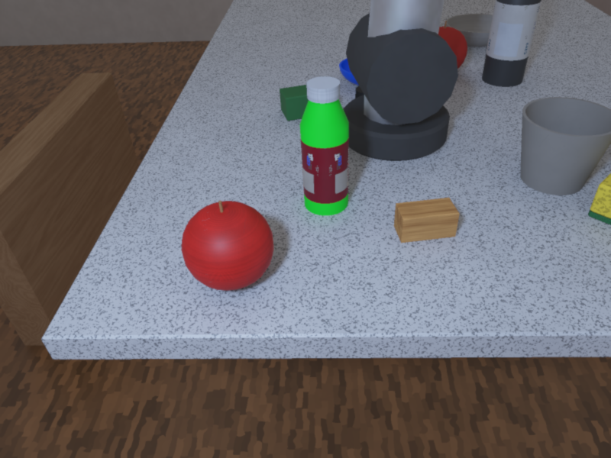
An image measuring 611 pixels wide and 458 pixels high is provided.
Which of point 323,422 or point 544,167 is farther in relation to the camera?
point 323,422

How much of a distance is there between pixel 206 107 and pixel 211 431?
0.676 meters

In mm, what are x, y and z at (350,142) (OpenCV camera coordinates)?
(55, -106, 604)

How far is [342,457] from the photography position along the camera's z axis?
0.974 meters

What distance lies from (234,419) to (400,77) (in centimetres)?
81.1

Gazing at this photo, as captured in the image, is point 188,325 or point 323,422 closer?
point 188,325

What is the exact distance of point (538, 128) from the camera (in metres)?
0.480

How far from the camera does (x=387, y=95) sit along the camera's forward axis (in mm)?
540

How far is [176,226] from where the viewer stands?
0.505 metres

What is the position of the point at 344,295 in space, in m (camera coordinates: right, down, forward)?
(0.033, 0.056, 0.418)

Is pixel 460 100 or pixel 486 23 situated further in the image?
pixel 486 23

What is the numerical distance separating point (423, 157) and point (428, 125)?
0.038 meters

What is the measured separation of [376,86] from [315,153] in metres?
0.127

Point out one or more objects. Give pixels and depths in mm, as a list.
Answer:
- block (425, 220): 453 mm
- bottle (324, 148): 459 mm
- cup (560, 152): 479 mm

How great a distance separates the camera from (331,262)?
45.1 centimetres

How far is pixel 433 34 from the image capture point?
0.512 metres

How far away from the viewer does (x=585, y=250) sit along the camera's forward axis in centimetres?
44.8

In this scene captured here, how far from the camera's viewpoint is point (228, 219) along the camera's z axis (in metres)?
0.392
